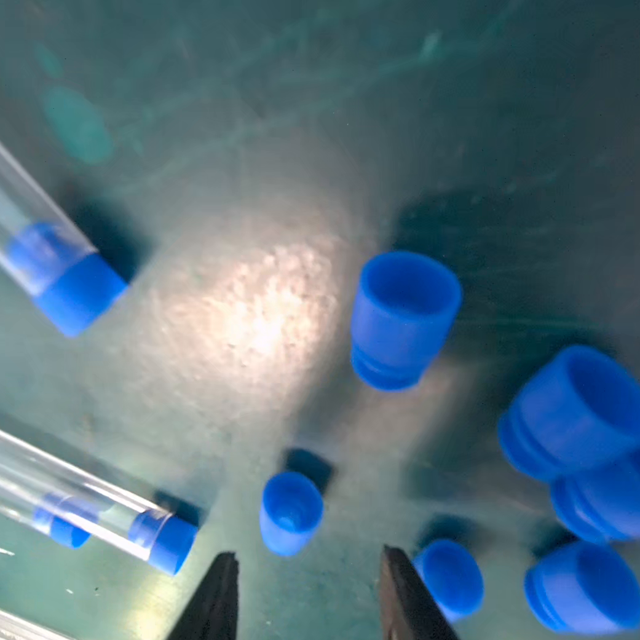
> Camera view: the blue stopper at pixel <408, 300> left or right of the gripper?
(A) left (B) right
B
